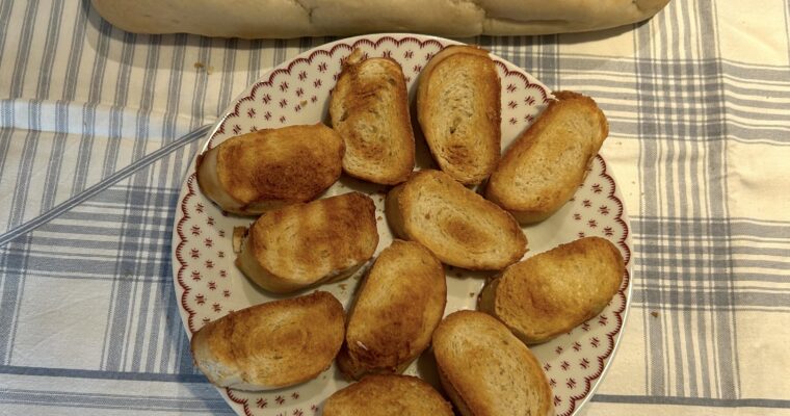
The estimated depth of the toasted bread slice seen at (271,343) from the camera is 19.9 inches.
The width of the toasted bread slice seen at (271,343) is 1.9 inches.
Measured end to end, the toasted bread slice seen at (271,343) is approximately 3.4 inches.
